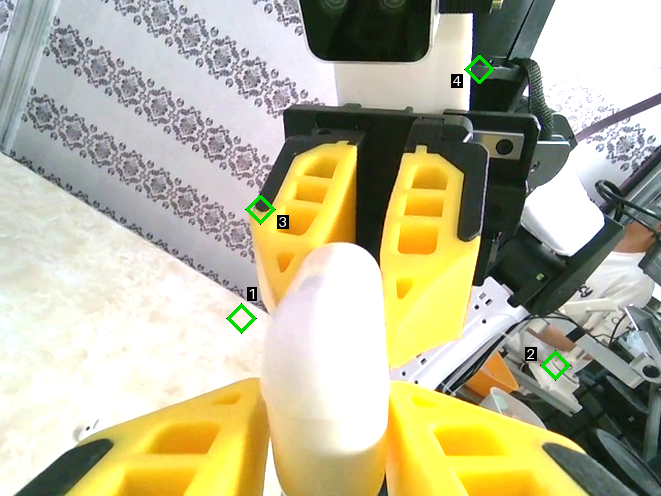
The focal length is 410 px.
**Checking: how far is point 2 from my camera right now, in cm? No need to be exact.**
Close to 137 centimetres.

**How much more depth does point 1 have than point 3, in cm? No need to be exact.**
I'd say 60 centimetres.

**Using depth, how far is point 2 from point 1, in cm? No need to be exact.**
About 116 centimetres.

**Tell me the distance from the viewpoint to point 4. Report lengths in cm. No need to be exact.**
Looks like 20 centimetres.

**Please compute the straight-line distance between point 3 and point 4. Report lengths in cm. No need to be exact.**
Looks like 15 centimetres.

